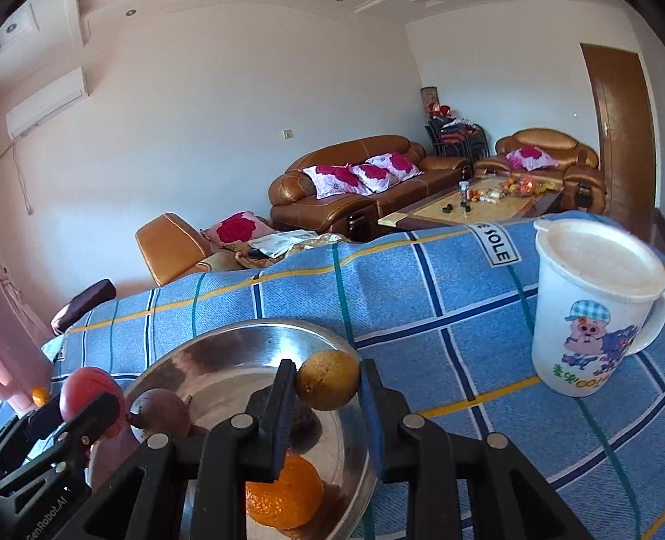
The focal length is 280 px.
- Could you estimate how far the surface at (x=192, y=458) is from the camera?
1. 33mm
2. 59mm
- 2
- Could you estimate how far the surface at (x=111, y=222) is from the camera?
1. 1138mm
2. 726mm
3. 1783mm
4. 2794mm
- 3
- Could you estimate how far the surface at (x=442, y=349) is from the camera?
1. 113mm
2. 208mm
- 2
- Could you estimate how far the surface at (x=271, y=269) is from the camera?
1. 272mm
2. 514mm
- 1
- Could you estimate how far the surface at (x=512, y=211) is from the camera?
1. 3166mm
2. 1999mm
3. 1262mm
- 3
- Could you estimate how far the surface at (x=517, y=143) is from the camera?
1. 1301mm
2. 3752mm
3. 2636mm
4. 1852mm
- 3
